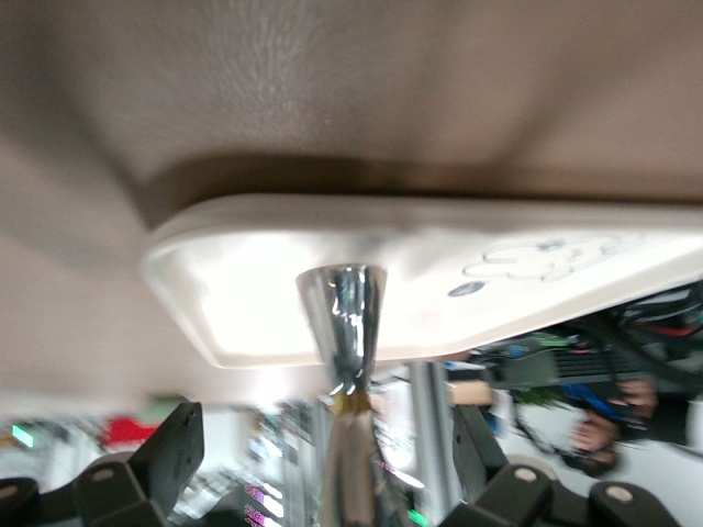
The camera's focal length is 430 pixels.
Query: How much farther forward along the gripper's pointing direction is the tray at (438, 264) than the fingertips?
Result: 0.7 inches.
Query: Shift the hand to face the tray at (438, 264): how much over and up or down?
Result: Right 1.8 inches / up 2.5 inches.
